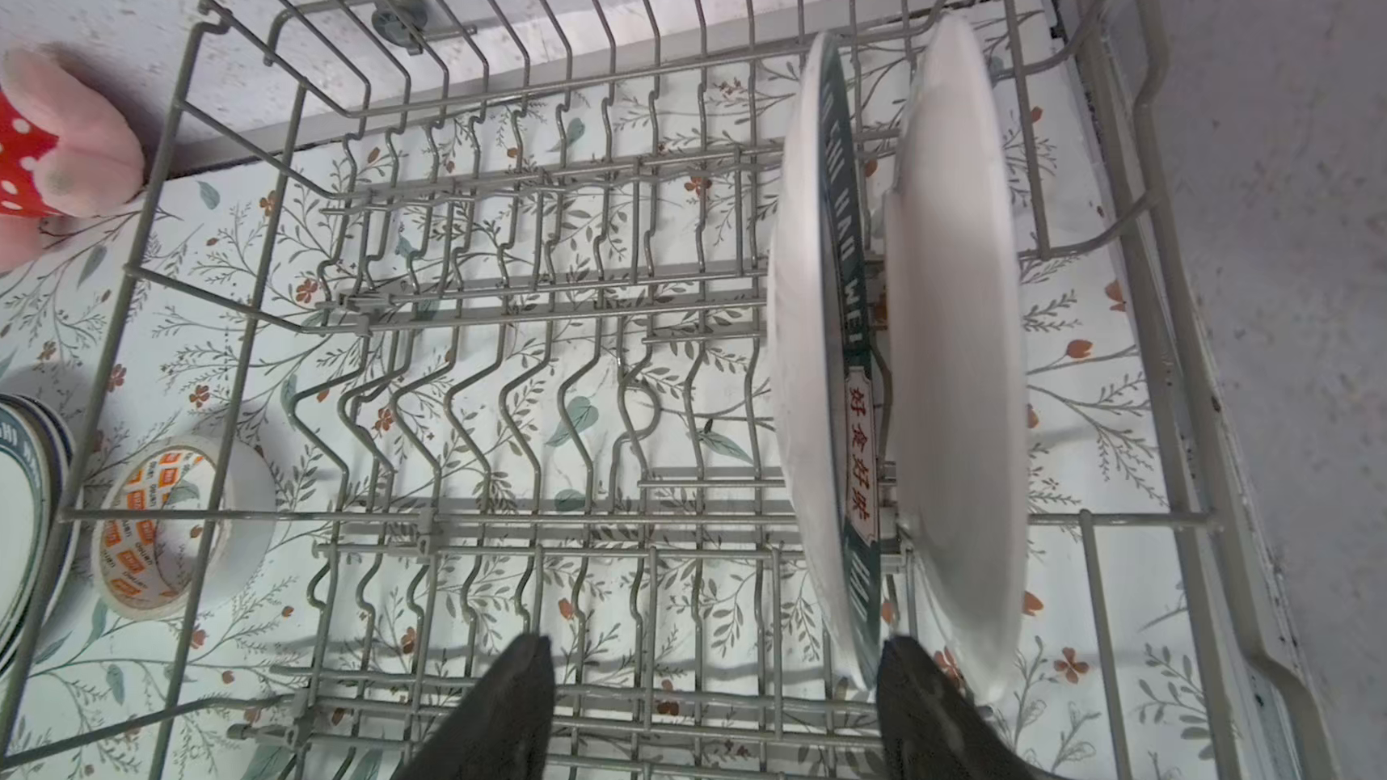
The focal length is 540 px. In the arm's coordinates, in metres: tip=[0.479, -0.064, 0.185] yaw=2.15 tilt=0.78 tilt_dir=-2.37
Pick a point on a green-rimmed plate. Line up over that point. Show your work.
Green-rimmed plate: pixel (803, 355)
Spot straight below the gripper: (775, 584)
Offset right in the image: about 0.018 m
Offset up in the image: about 0.051 m
Image right, in the arm's axes = (cos(yaw), sin(yaw)) = (cos(2.15), sin(2.15)) = (-0.547, 0.837)
Image up, in the arm's axes = (-sin(yaw), cos(yaw)) = (-0.837, -0.547)
Move = offset right * image right + offset up * image up = 0.018 * (-0.547, 0.837) + 0.051 * (-0.837, -0.547) = (-0.053, -0.013) m
New position = tip + move = (0.479, -0.064) + (-0.053, -0.013) = (0.426, -0.077) m
Distance to move = sqrt((-0.053)^2 + (-0.013)^2) = 0.055 m
Lined up before the move (within 0.02 m)? 0.055 >= 0.02, so no
